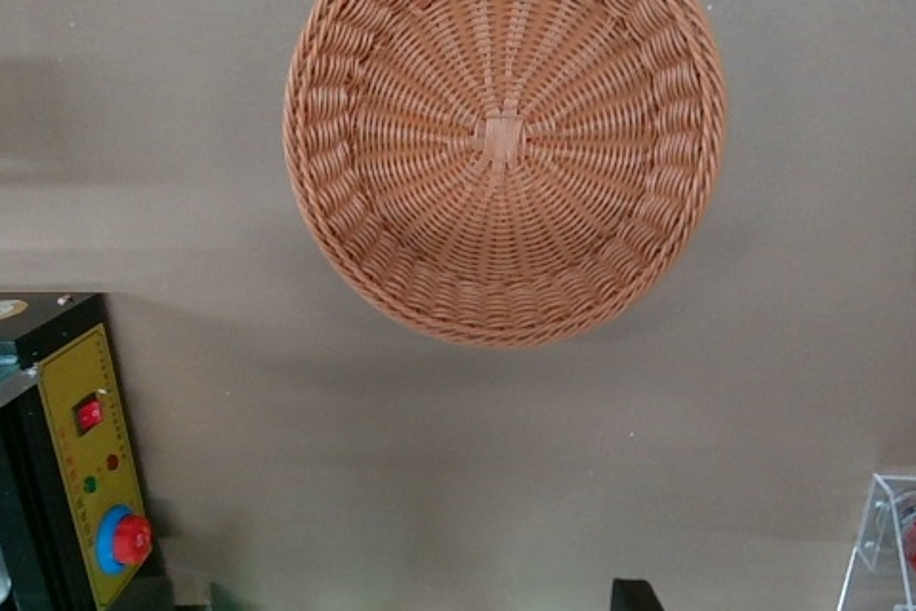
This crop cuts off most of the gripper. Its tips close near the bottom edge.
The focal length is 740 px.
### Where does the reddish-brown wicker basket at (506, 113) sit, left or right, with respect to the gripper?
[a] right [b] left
[a] right

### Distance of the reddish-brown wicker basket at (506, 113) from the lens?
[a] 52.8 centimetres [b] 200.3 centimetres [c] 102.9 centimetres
[a] 52.8 centimetres

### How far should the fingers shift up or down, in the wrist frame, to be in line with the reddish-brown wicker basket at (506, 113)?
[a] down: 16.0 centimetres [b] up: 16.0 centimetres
[b] up: 16.0 centimetres

